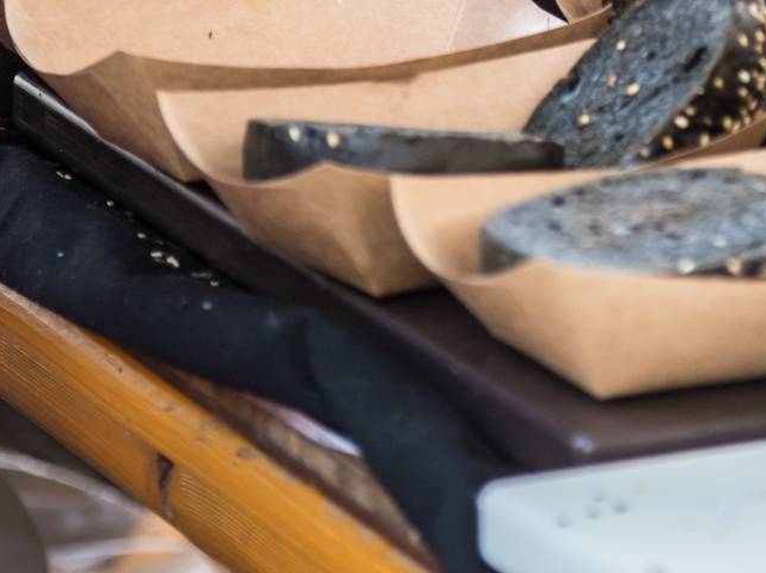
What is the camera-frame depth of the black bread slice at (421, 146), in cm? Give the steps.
Opposite edges: (243, 148), (564, 163)
Real size across the view ≈ 10.7 cm
Apparent size = √((564 - 243)² + (163 - 148)²) = 321 px
Focal length ≈ 6160 px
Distance from the camera = focal length · real size / apparent size = 6160 · 10.7 / 321 = 205.3 cm
